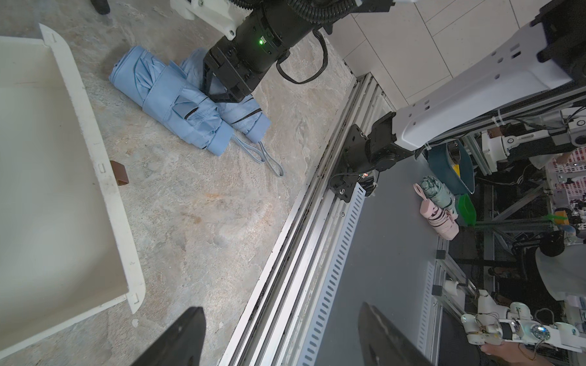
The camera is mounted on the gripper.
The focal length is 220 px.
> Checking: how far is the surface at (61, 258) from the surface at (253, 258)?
around 9.3 inches
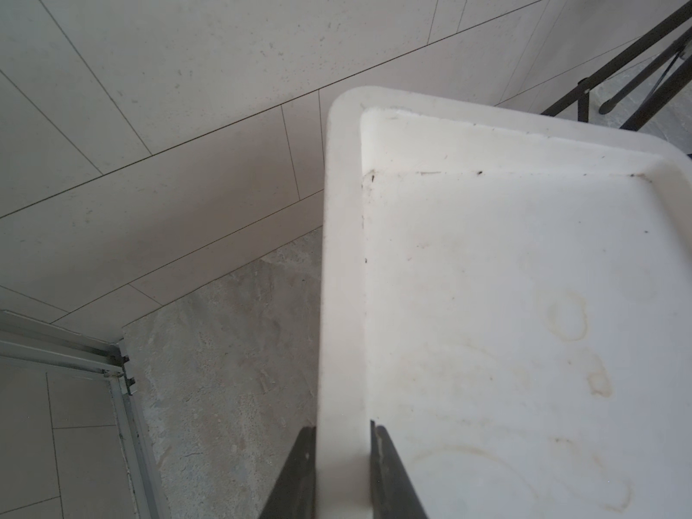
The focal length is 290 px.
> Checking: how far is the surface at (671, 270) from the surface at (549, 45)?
around 15.7 inches
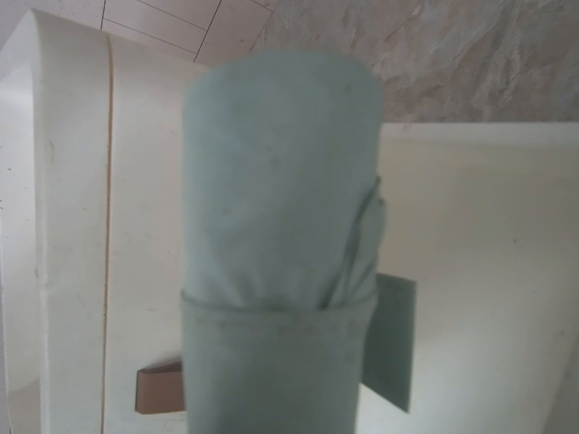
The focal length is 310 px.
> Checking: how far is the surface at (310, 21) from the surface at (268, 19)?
around 3.6 inches
